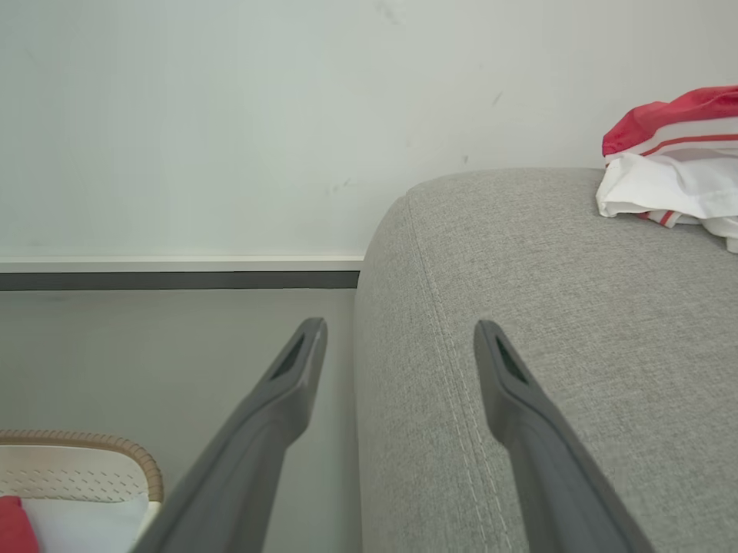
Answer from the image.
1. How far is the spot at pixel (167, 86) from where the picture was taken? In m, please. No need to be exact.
0.51 m
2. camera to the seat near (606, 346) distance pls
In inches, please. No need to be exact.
6 in
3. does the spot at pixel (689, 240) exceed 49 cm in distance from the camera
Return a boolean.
false
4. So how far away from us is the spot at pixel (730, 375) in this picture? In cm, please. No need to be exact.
14 cm
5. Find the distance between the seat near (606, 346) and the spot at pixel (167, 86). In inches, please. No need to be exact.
23 in
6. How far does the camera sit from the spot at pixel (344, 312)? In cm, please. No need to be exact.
67 cm
